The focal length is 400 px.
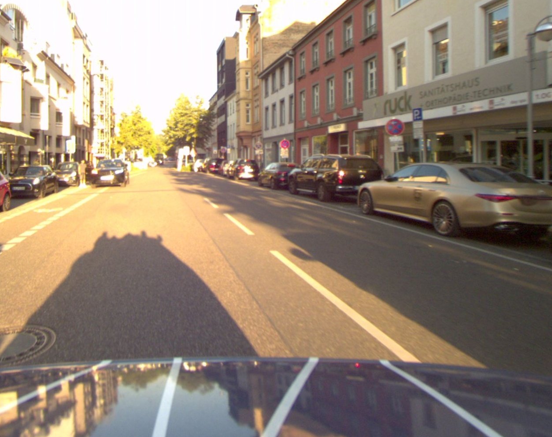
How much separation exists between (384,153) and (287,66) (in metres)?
15.7

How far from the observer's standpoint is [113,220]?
33.1ft

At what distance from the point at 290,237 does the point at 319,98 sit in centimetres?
2001

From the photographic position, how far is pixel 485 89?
40.6 feet

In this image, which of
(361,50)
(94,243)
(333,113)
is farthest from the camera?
(333,113)

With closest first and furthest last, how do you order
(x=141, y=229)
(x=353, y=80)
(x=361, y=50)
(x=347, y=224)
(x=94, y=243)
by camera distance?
(x=94, y=243), (x=141, y=229), (x=347, y=224), (x=361, y=50), (x=353, y=80)

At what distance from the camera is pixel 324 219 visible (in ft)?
37.9

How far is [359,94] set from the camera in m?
21.5

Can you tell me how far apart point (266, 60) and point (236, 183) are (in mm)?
17334

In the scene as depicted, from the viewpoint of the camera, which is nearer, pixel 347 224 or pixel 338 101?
pixel 347 224

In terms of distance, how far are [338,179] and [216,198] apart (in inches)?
181

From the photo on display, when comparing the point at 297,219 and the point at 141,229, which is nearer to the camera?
the point at 141,229

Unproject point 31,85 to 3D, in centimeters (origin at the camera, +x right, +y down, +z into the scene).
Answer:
(-1825, -975, 2594)

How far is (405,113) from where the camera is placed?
1571 centimetres

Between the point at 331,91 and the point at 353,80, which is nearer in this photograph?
the point at 353,80

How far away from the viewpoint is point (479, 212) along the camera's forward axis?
27.5ft

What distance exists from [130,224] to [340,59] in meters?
17.9

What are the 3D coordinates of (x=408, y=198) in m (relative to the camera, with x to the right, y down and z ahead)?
(2.86, -0.53, 10.20)

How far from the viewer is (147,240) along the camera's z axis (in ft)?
26.0

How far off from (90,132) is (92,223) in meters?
49.2

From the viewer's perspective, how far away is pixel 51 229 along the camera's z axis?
891 cm

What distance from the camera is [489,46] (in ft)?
46.1

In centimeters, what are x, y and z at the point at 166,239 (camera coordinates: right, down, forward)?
(-223, 45, 801)
